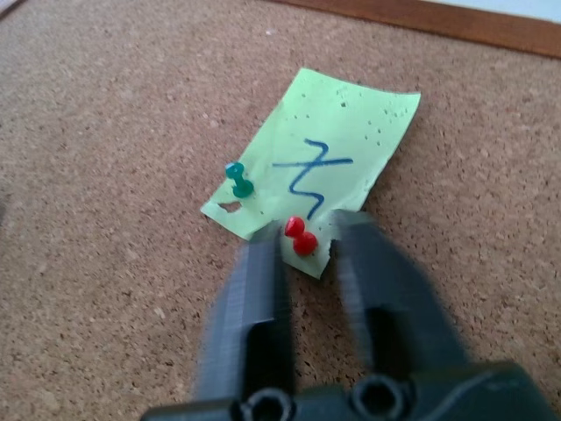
<question>I want to know how far the spot at (352, 366) is from the spot at (508, 351). Answer in cm.</question>
<answer>Roughly 4.5 centimetres</answer>
<question>I'd like to know the distance between the spot at (81, 205) and the spot at (92, 82). Answer in cm.</question>
<answer>Roughly 7.7 centimetres</answer>
<question>What is the distance between the camera and the spot at (92, 82) in cm?</question>
<answer>Roughly 18.0 centimetres</answer>
